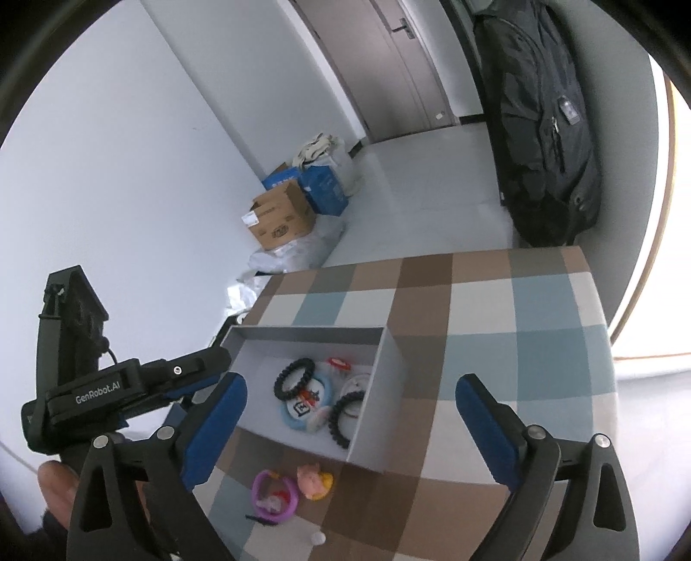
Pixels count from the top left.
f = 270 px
How much more remote from the camera is the point at (232, 213) than the shallow grey box at (389, 358)? In centimetres, please. Roughly is fine. 93
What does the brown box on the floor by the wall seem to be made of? Cardboard
camera to the point at (229, 121) distance pls
In centimetres, please. Roughly is fine. 105
How do the point at (163, 345) and the point at (242, 328) compare, which is closer to the camera? point at (242, 328)
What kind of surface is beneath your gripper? It is a tabletop with a brown, blue and white checked pattern.
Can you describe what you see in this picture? A gripper with two blue-padded jaws is over a checked surface holding an open grey box of small items, with a few more small things lying beside it, while boxes, plastic bags, a large black bag and a door are in the background.
